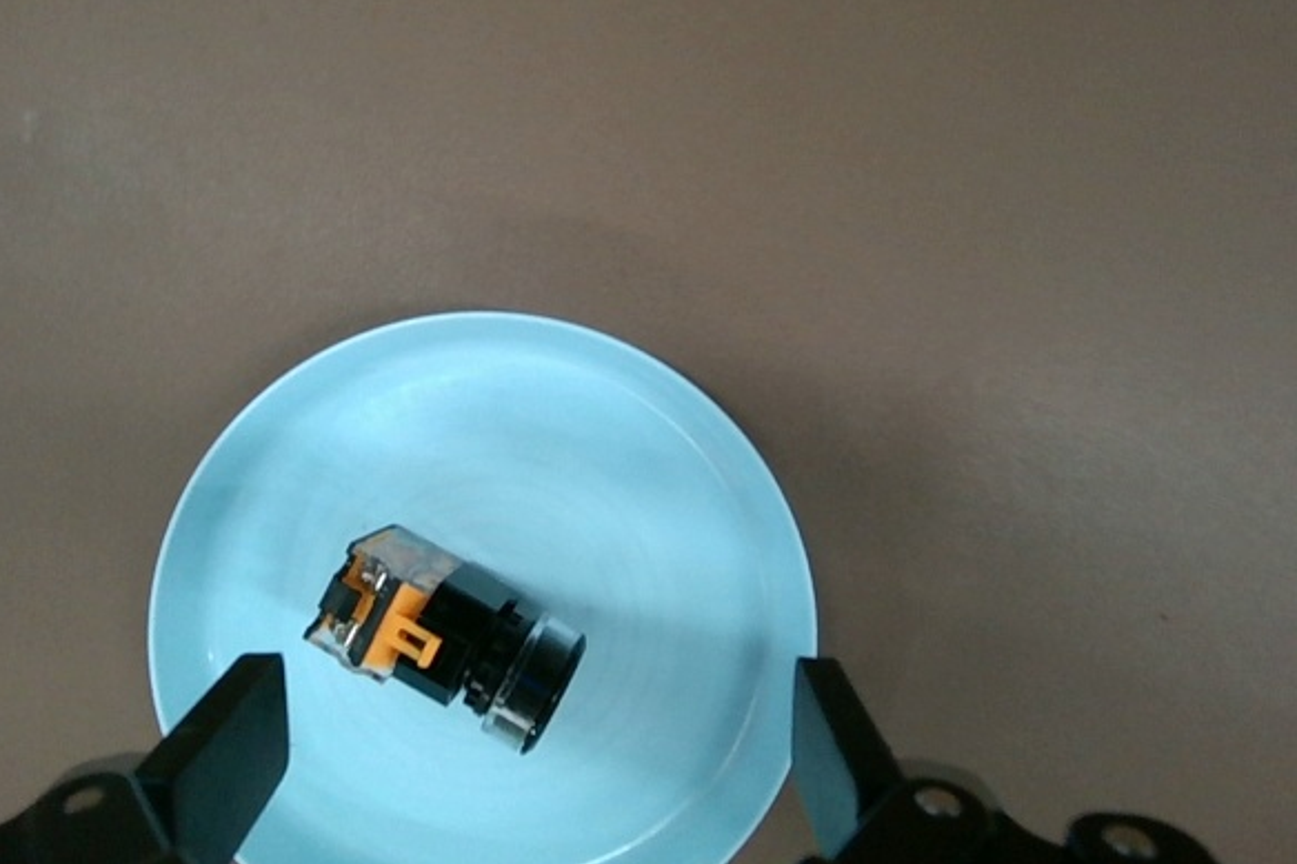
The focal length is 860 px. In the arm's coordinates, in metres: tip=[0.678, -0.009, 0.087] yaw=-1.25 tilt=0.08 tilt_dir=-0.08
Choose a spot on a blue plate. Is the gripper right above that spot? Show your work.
Blue plate: at (525, 440)
Spot straight below the gripper: (550, 585)
Gap right in the image ≈ -0.006 m
Gap up in the image ≈ 0.043 m
Image right, in the arm's axes = (cos(yaw), sin(yaw)) = (cos(-1.25), sin(-1.25)) = (0.315, -0.949)
Image up, in the arm's axes = (-sin(yaw), cos(yaw)) = (0.949, 0.315)
Move = gap right × image right + gap up × image up = -0.006 × (0.315, -0.949) + 0.043 × (0.949, 0.315) = (0.039, 0.019) m
Goal = tip + move = (0.678, -0.009) + (0.039, 0.019) = (0.717, 0.010) m
Distance to move = √(0.039² + 0.019²) = 0.043 m
Lined up (within 0.02 m)? 0.043 ≥ 0.02, so no
